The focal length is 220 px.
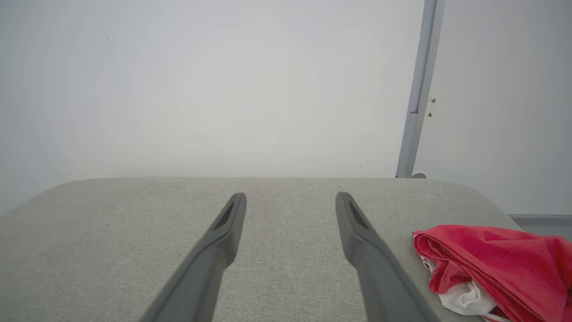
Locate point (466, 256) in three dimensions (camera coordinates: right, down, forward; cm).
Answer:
(18.6, 9.8, 22.0)

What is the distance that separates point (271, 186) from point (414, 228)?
261 millimetres

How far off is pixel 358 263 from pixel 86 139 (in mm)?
963

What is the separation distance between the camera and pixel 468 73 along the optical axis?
1.817 feet

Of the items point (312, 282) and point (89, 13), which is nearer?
point (312, 282)

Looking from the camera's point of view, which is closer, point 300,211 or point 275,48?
point 300,211

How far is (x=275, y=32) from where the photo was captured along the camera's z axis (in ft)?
1.731

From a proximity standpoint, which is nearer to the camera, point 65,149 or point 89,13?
point 89,13

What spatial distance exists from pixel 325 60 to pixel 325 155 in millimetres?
264

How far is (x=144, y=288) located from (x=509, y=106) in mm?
897

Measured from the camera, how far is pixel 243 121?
64.4cm

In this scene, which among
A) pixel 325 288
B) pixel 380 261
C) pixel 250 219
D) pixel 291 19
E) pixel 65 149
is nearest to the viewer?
pixel 380 261

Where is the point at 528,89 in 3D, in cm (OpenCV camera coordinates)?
(64.5, -19.0, 54.9)

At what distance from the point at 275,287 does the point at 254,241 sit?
78 millimetres

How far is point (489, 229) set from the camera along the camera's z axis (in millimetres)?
260

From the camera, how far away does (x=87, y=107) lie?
675 mm

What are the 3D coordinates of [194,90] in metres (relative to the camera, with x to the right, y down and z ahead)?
(-0.251, -0.198, 0.616)

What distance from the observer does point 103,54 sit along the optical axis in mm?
595

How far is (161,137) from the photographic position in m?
0.696

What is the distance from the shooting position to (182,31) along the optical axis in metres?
0.548

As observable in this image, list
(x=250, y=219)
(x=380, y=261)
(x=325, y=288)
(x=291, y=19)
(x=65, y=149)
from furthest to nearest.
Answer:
(x=65, y=149)
(x=291, y=19)
(x=250, y=219)
(x=325, y=288)
(x=380, y=261)

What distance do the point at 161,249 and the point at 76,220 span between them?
237mm

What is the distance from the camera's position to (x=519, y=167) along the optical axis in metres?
0.643
